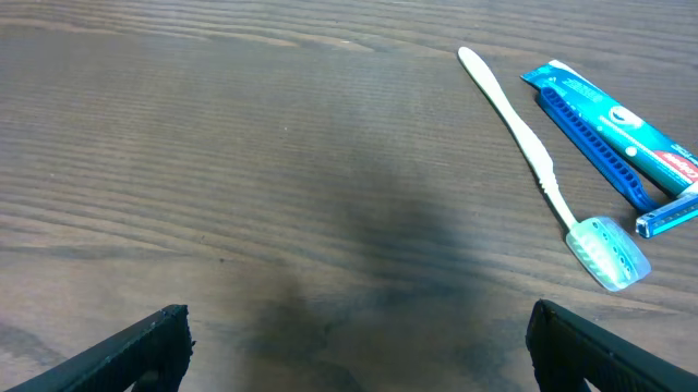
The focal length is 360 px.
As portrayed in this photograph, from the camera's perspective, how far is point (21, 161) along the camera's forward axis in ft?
0.758

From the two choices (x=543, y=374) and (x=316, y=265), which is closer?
(x=543, y=374)

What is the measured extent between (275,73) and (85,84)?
145 mm

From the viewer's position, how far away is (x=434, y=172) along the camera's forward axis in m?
0.219

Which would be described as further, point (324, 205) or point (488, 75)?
point (488, 75)

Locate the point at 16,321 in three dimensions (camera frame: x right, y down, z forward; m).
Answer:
(-0.172, 0.064, 0.180)

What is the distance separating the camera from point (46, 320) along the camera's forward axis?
0.180 meters

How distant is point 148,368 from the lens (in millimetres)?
76

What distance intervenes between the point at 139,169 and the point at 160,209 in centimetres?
3.7

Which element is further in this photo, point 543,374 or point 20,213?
point 20,213

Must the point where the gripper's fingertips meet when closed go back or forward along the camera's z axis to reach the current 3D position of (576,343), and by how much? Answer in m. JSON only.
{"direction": "back", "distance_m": 0.021}

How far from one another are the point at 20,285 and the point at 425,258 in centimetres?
22.0

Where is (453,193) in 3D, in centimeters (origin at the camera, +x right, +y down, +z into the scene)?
(6.0, -0.2, 21.2)

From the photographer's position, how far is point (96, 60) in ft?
0.917

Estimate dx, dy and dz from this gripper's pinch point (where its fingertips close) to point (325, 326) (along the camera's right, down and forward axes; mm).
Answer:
(-12, 31, 81)

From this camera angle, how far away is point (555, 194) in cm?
20.5

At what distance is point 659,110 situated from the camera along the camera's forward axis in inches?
9.50

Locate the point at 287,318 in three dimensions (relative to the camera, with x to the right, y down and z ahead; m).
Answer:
(-0.033, 0.061, 0.178)

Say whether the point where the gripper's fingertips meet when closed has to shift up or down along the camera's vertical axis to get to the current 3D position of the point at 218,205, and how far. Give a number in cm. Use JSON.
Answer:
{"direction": "up", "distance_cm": 2.9}

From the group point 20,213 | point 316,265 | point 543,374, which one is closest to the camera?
point 543,374

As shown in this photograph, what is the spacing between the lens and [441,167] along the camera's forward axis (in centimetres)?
22.1

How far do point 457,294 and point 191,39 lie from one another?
0.281 meters

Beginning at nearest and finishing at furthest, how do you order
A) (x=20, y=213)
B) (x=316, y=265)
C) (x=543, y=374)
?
(x=543, y=374) → (x=316, y=265) → (x=20, y=213)

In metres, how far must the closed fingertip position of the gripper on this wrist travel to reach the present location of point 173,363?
0.044

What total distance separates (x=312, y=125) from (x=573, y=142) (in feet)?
0.563

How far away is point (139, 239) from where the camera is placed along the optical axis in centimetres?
20.2

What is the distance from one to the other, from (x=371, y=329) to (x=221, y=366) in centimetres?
7.4
